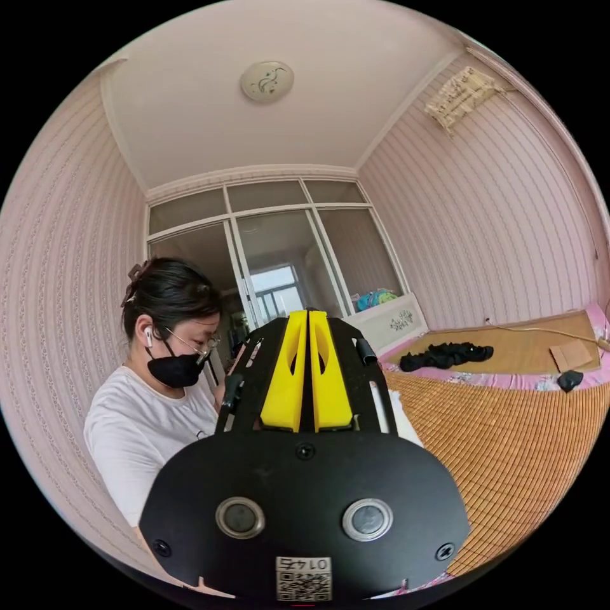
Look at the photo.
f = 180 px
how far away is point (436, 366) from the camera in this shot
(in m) 1.1
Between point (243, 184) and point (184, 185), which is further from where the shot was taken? point (243, 184)
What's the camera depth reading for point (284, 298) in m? 1.8
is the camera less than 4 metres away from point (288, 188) Yes.
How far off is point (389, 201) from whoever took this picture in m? 1.9
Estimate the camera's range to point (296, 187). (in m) 1.8
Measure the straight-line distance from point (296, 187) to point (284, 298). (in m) 1.3
